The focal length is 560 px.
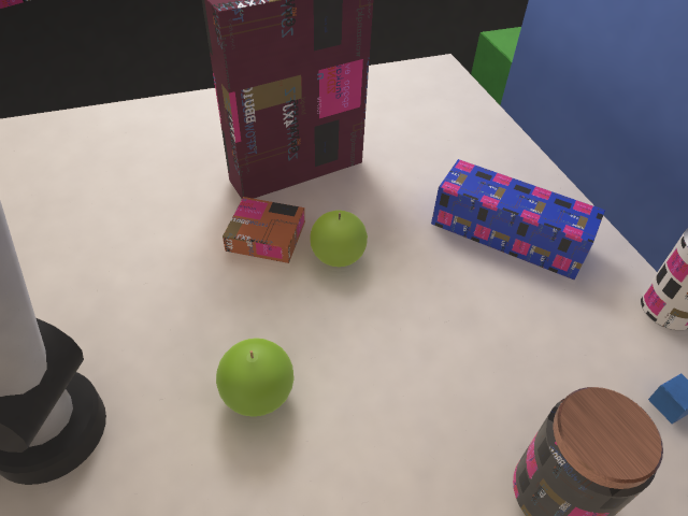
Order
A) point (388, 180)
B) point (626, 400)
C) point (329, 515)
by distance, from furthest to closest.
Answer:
point (388, 180) → point (329, 515) → point (626, 400)

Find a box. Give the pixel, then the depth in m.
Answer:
(517, 217), 0.708 m

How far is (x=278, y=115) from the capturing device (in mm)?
739

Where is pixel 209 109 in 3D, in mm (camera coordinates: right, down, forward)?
(-233, -257, 969)

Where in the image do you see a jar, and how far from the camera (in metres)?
(588, 457), 0.427 metres

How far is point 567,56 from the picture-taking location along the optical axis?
3.433 feet

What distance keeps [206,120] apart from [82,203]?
0.839 feet

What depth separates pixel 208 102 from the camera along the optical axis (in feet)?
3.222

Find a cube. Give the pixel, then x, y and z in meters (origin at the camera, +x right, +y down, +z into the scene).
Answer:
[672, 399], at (0.341, 0.147, 0.581)

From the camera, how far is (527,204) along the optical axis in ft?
2.365

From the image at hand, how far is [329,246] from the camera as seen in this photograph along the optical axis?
0.685 metres

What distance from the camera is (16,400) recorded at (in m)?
0.457

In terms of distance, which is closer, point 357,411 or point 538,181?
point 357,411

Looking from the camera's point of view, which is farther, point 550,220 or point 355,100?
point 355,100

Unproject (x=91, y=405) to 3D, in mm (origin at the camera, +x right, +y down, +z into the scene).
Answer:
(-247, 145, 550)

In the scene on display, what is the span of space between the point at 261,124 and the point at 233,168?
0.287 ft

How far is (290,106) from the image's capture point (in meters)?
0.739

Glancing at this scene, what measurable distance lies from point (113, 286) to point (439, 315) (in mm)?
404

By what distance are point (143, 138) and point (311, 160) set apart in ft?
0.962

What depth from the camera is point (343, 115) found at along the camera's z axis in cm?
79.5
